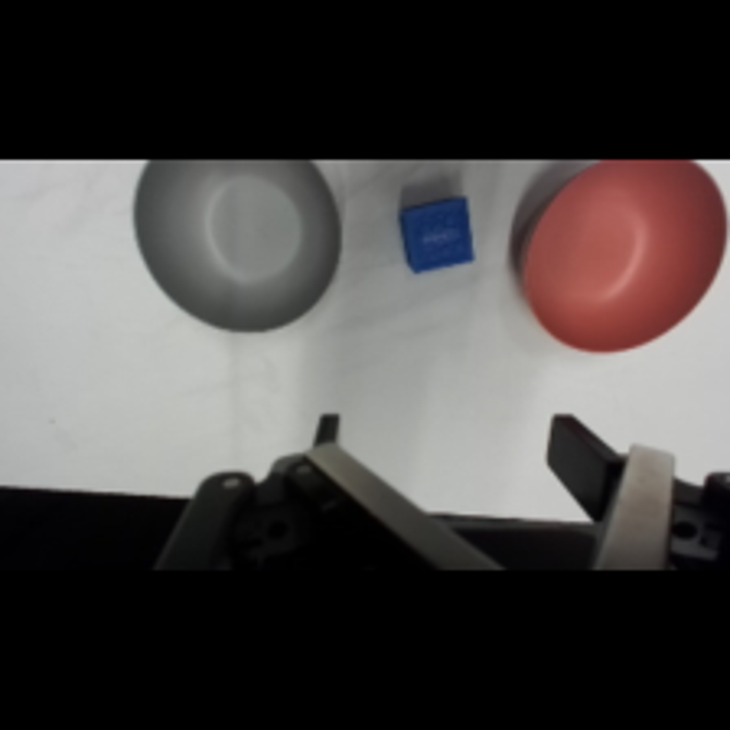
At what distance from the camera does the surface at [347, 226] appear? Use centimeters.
39.2 centimeters
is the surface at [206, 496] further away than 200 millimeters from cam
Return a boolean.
false
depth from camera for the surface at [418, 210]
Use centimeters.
34.4 centimeters
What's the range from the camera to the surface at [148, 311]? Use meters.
0.424 meters
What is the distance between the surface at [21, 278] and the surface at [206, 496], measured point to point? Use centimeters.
46.6 centimeters
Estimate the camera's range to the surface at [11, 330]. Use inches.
17.0 inches
